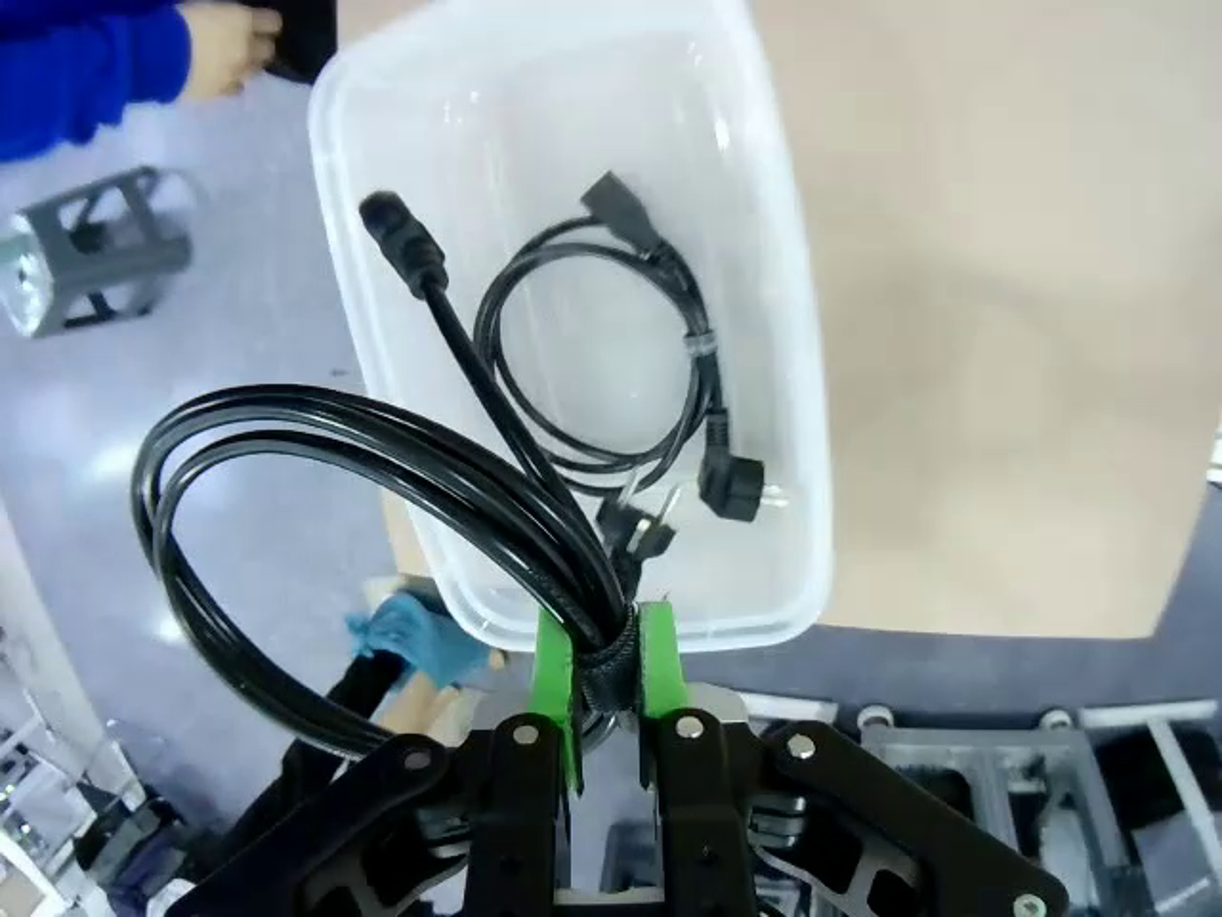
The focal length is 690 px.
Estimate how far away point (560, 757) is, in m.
0.100
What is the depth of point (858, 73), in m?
0.319
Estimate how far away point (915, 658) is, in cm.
145.7
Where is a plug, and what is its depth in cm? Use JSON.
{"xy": [732, 478], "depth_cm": 37.9}
